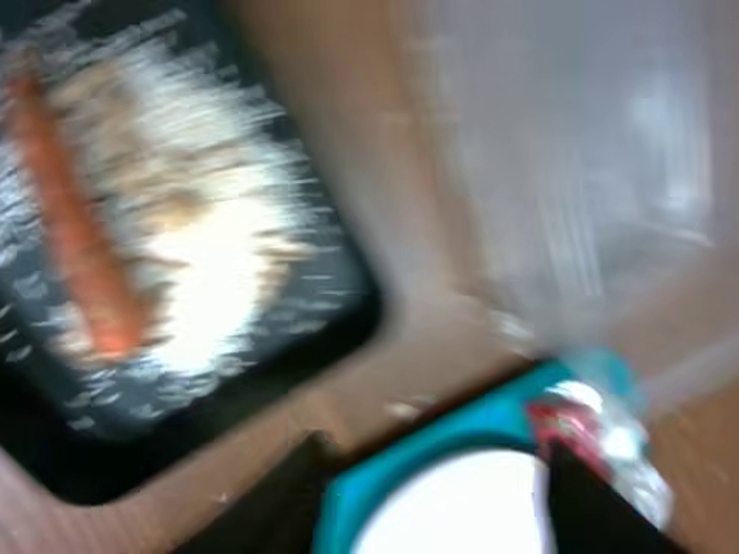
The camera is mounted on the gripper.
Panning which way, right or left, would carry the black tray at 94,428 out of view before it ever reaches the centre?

right

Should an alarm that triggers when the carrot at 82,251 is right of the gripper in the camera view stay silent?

yes

